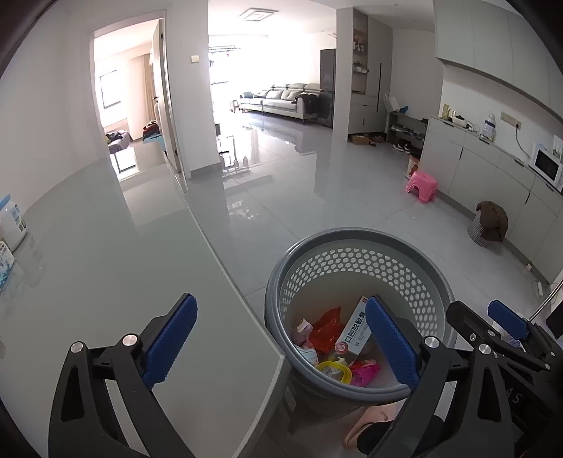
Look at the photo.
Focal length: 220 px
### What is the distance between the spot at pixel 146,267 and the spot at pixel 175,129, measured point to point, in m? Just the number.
2.16

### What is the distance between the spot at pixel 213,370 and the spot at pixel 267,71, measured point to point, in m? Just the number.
6.72

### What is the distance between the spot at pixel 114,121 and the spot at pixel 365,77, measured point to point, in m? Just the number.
5.84

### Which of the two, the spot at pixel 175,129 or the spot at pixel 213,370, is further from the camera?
spot at pixel 175,129

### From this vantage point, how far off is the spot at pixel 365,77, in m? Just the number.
2.62

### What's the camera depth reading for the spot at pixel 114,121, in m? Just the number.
3.76

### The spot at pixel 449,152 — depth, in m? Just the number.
1.55

